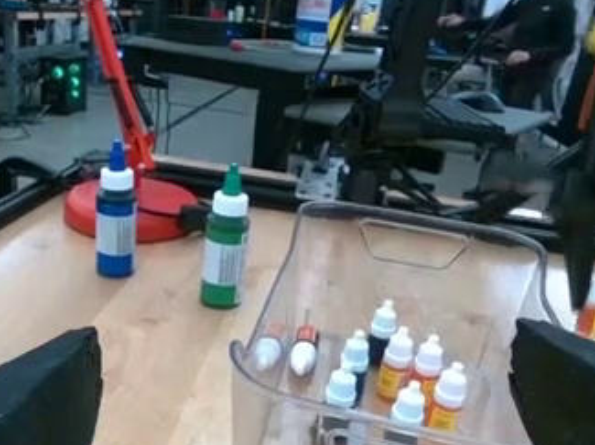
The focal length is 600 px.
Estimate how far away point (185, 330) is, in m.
0.447
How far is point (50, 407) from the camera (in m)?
0.084
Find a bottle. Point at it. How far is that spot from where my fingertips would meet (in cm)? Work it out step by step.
Where the fingertips would meet: pixel (301, 338), depth ≈ 11.0 cm
Bottle: pixel (227, 226), depth ≈ 46.3 cm
Forward = object depth - fingertip depth = 46.3 - 11.0 = 35.3 cm
Right of the fingertips ≈ -2.5 cm
Down from the fingertips ≈ -2.6 cm
Straight-line distance = sqrt(forward^2 + right^2 + down^2) = sqrt(35.3^2 + (-2.5)^2 + (-2.6)^2) = 35.5 cm
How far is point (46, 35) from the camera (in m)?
3.880
